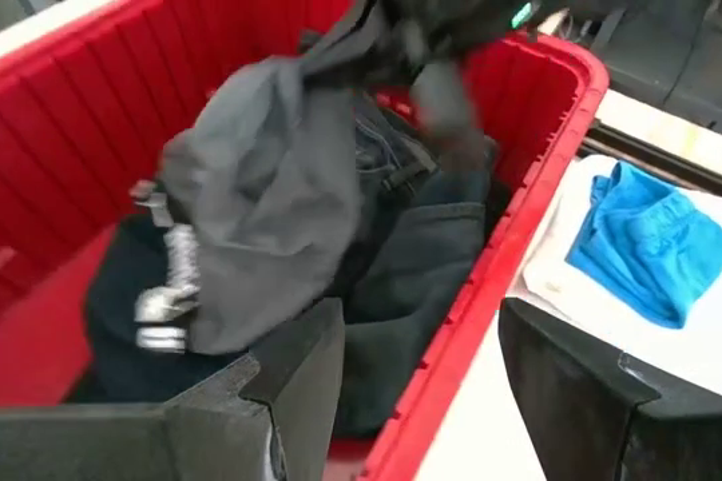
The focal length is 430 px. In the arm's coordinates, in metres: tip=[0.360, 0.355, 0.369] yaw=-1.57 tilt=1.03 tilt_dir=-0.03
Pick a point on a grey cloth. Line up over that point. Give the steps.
Grey cloth: pixel (260, 167)
Going straight down, the gripper lands at: (392, 453)
Gap right in the picture: about -0.087 m
Gap up in the picture: about 0.169 m
Picture right, in the arm's axes = (cos(yaw), sin(yaw)) = (cos(-1.57), sin(-1.57)) = (0.001, -1.000)
Picture up, in the arm's axes = (-sin(yaw), cos(yaw)) = (1.000, 0.001)
Move = gap right * picture right + gap up * picture up = -0.087 * (0.001, -1.000) + 0.169 * (1.000, 0.001) = (0.169, 0.087) m
Target = tip + move = (0.360, 0.355) + (0.169, 0.087) = (0.529, 0.442) m
Length of the move = sqrt(0.169^2 + 0.087^2) = 0.190 m
Lined up to begin with (within 0.02 m)? 0.190 >= 0.02, so no
